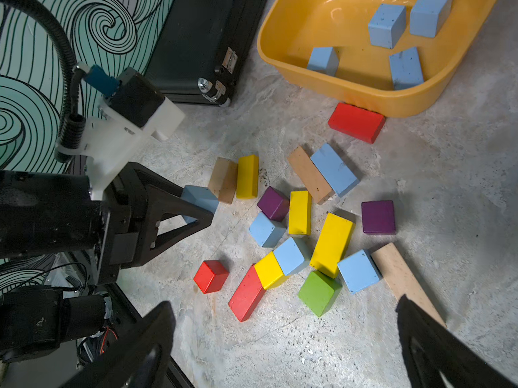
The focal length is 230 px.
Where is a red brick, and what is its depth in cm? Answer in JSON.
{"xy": [353, 121], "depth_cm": 27.2}
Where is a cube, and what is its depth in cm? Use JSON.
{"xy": [387, 26], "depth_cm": 25.9}
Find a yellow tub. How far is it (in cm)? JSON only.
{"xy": [315, 16], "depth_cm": 35.2}
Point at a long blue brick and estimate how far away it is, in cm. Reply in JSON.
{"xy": [338, 175], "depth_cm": 26.4}
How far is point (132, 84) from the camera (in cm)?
15.6
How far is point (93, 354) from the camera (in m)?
0.39
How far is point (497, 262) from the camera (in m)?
0.19
